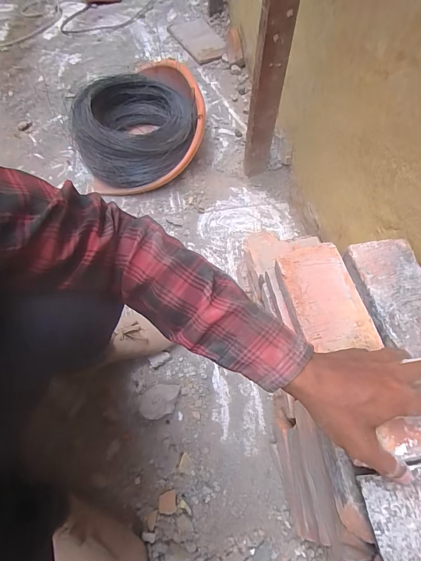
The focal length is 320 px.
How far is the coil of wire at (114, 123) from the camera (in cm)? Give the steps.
Edge pixels: (69, 123), (196, 123)
True span ≈ 38.4 cm
Span in pixels = 196 - 69 = 127 px
Depth = focal length · true span / span in pixels = 320 · 38.4 / 127 = 96.8 cm
